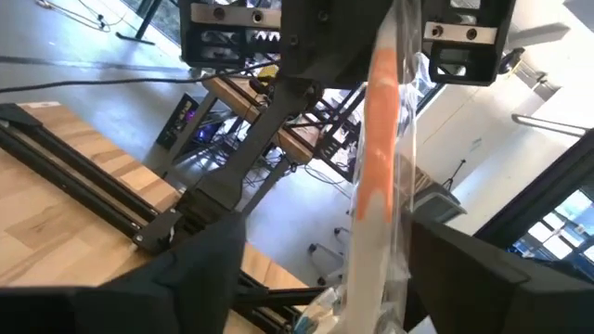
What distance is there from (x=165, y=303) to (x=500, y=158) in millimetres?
4528

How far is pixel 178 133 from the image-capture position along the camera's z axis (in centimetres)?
228.8

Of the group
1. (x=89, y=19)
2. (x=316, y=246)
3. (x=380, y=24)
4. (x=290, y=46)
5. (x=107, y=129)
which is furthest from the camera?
(x=89, y=19)

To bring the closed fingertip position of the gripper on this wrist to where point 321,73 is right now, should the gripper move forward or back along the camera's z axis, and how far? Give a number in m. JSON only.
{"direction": "forward", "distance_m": 0.038}

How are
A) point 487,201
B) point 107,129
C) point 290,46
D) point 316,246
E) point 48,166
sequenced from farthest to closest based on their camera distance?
point 487,201 → point 316,246 → point 107,129 → point 48,166 → point 290,46

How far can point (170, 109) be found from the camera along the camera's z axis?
117.39 inches

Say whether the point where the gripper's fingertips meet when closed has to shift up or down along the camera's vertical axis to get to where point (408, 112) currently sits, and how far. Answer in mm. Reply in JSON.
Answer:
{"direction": "up", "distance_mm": 39}

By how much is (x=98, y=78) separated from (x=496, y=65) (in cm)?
305.3

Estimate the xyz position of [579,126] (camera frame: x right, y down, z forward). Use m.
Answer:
(3.199, -0.492, 3.389)

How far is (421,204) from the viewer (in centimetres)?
220.4

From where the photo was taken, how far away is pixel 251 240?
2173 mm

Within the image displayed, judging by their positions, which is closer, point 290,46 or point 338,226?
point 290,46

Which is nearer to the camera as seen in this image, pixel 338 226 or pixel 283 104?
pixel 283 104

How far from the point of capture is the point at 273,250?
2.257 metres

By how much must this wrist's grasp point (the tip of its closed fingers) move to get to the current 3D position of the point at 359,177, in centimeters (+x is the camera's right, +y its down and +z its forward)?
(1.0, -1.6, -0.8)

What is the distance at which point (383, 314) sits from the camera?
107 mm

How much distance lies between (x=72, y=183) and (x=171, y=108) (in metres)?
2.776

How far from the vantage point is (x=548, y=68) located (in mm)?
3590

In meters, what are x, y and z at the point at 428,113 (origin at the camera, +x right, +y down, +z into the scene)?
(1.714, -0.745, 3.969)

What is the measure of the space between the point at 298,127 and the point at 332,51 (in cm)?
181.0

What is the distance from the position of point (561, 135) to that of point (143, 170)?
14.555 ft

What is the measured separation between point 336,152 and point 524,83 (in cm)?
309.4

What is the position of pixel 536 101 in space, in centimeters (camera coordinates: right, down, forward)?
(292.6, -83.9, 365.3)

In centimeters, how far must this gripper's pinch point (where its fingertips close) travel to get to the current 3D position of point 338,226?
341.7

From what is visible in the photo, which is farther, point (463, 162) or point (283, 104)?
point (463, 162)

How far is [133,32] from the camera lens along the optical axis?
3768 mm

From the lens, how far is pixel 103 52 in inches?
118.57
